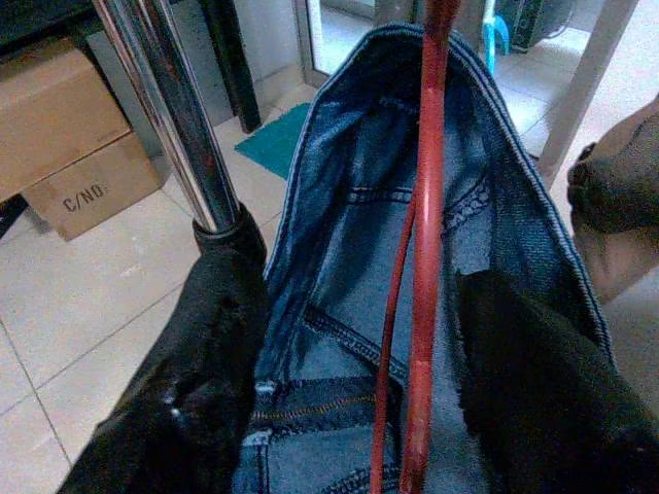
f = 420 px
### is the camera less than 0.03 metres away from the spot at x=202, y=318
no

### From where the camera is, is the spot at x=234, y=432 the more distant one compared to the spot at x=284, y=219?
no

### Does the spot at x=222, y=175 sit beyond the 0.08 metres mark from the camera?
yes

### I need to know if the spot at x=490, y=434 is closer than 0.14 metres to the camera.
yes

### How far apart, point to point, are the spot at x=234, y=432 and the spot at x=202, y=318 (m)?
~0.019 metres

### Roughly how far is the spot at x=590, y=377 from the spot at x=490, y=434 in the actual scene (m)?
~0.025 metres

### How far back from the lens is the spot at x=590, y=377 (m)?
~0.062 metres

